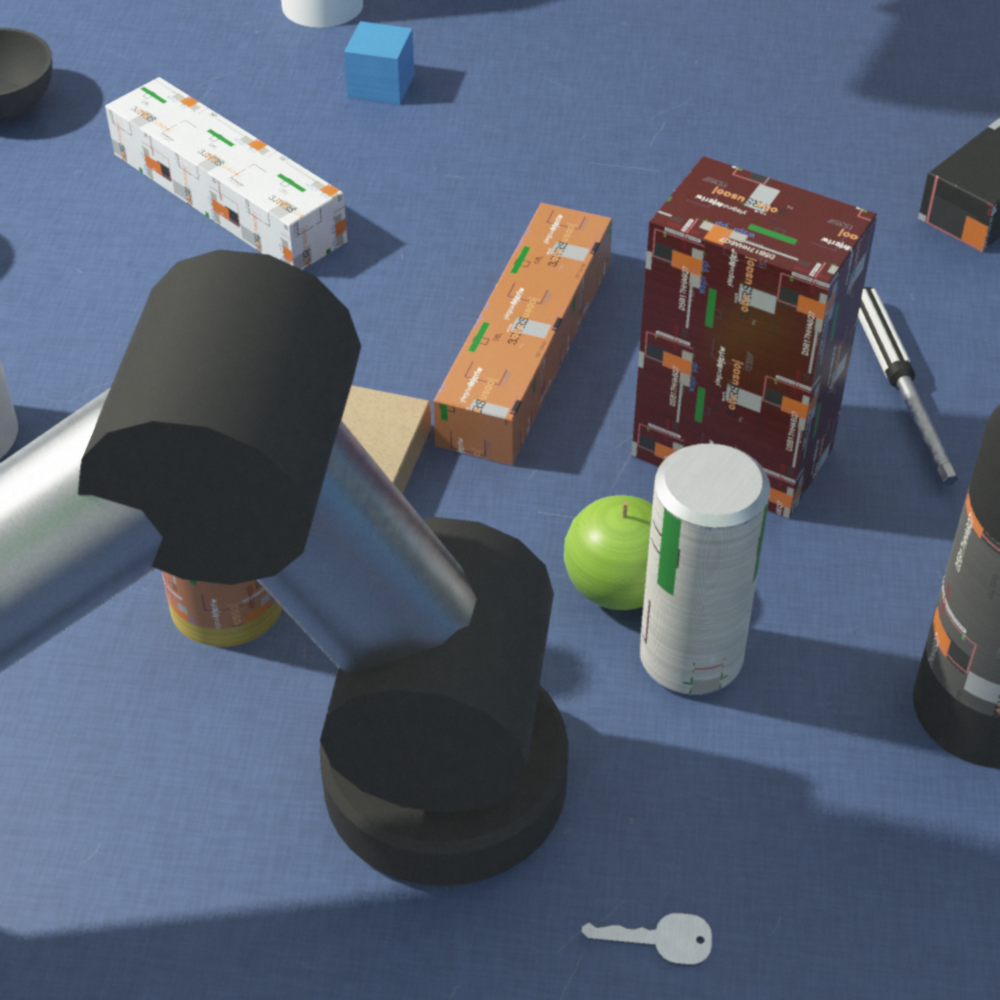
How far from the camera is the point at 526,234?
1.110 m

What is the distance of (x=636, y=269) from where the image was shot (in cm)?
114.5

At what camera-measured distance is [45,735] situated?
0.902 metres

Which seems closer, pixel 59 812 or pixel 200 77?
pixel 59 812

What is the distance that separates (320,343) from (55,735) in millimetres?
304

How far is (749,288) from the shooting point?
0.904 m

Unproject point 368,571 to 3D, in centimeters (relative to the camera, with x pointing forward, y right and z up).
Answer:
(73.4, -5.3, -2.9)

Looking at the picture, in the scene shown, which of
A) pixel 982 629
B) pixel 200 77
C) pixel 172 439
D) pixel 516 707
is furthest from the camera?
pixel 200 77

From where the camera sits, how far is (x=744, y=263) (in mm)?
895

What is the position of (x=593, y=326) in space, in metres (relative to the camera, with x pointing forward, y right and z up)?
(1.108, 0.057, 0.106)

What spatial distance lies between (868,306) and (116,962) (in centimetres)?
58.2

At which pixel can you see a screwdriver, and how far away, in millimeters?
(902, 376), 1060 millimeters

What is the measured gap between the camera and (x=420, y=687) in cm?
75.0

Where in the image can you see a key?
(665, 938)

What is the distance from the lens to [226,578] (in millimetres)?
712

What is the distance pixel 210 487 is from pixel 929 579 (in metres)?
0.452

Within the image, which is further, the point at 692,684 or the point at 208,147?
the point at 208,147

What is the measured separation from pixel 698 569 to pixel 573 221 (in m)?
0.344

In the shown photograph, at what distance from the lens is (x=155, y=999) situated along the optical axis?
2.644 ft
